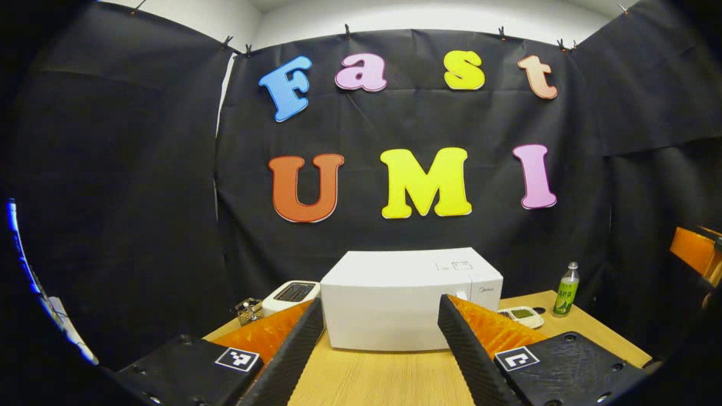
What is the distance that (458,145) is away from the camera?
0.854 meters

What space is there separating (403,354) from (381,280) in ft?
0.830

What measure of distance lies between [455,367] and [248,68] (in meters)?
1.517

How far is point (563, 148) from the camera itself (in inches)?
28.35

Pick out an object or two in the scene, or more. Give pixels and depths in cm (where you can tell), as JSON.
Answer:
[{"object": "white microwave oven", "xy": [403, 298], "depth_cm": 47.0}, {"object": "wooden counter", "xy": [372, 398]}]

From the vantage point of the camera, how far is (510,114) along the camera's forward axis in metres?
0.779

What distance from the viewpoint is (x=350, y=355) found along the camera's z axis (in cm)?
50.6

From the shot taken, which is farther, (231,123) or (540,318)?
(231,123)

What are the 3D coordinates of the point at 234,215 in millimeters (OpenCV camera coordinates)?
(-525, 62, 930)

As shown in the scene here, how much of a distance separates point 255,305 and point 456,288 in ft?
1.785

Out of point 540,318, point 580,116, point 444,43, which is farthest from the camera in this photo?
point 444,43

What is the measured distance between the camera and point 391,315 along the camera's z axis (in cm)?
48.0

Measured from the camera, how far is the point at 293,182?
3.047 ft

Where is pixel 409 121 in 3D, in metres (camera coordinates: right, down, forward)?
(0.186, -0.361, 0.895)

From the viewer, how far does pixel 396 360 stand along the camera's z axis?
1.570 feet

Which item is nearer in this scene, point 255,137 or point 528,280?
point 528,280

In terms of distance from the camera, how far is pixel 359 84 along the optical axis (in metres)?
0.924

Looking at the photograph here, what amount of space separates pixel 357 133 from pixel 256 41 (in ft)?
3.239
